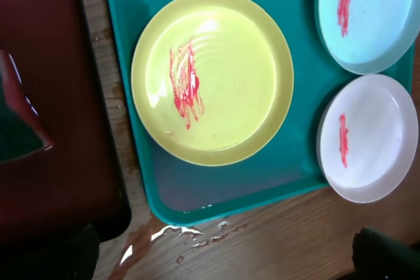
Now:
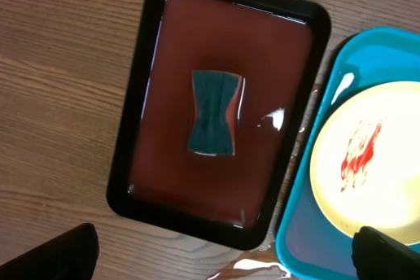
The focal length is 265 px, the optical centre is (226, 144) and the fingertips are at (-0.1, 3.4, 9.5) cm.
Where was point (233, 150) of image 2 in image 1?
[44, 143]
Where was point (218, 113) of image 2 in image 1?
out of view
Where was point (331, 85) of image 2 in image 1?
[119, 25]
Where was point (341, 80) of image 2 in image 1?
[126, 13]
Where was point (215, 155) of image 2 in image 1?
[24, 156]
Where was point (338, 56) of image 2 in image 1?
out of view
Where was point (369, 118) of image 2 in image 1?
[177, 43]
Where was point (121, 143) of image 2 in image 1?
out of view
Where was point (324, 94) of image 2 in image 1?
[116, 38]
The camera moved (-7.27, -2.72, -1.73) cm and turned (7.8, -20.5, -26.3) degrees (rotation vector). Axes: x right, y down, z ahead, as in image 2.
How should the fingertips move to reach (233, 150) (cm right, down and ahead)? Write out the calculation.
Same point in image 1: (44, 143)
Lens distortion: small
With the camera's turn undone = (44, 143) rotated by (-7.8, 20.5, 26.3) degrees = (166, 127)
Parallax in x = 166 - 233 = -67 px
Pixels from centre = 166 - 226 = -60 px
Depth = (focal length * move right - pixels from centre * move ahead) / parallax = (265 * (-7.27) - (-60) * (-1.73)) / (-67) = (-1926.55 - 103.8) / (-67) = -2030.35 / (-67) = 30.3 cm
Right of the camera = (x - centre x) * depth / focal length = (233 - 226) * 30.3 / 265 = 0.8 cm
Down from the camera = (y - centre y) * depth / focal length = (150 - 144) * 30.3 / 265 = 0.7 cm
Offset = (right, down, depth) - fingertips = (0.8, 0.7, 30.3) - (-0.1, 3.4, 9.5) = (0.9, -2.7, 20.8) cm
Between the fingers? no
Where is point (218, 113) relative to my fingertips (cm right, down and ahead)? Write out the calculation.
Same point in image 1: out of view, so can't triangulate
Depth ~ 28.9 cm
Right of the camera = (x - centre x) * depth / focal length = (218 - 226) * 28.9 / 265 = -0.9 cm
Down from the camera = (y - centre y) * depth / focal length = (113 - 144) * 28.9 / 265 = -3.4 cm
Offset = (right, down, depth) - fingertips = (-0.9, -3.4, 28.9) - (-0.1, 3.4, 9.5) = (-0.8, -6.8, 19.4) cm
Between the fingers? no
